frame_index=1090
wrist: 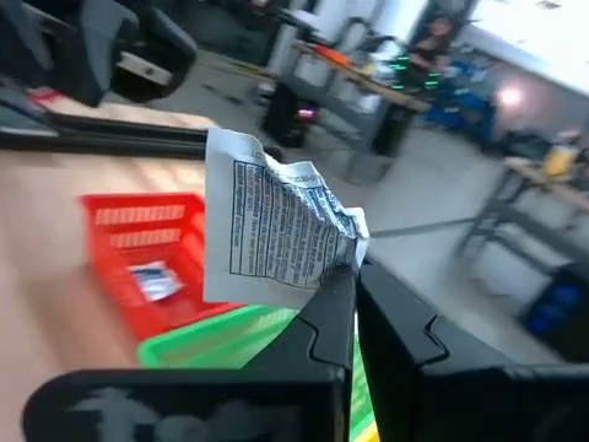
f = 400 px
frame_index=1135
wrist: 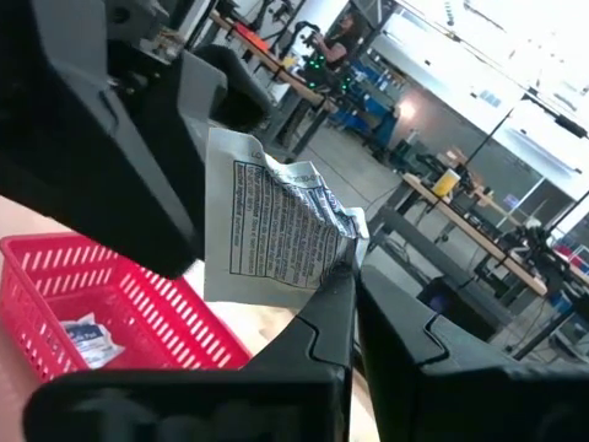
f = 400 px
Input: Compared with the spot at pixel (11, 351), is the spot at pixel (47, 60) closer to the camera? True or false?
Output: True.
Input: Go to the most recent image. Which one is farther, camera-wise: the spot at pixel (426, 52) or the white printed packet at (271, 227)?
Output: spot at pixel (426, 52)
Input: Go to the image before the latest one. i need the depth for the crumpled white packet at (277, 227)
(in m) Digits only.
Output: 0.11
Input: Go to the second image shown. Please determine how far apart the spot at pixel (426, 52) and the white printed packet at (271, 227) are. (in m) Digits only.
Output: 4.92
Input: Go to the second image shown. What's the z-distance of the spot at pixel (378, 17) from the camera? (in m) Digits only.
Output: 3.76
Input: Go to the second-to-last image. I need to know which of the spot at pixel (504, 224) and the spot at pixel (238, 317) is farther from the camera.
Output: spot at pixel (504, 224)
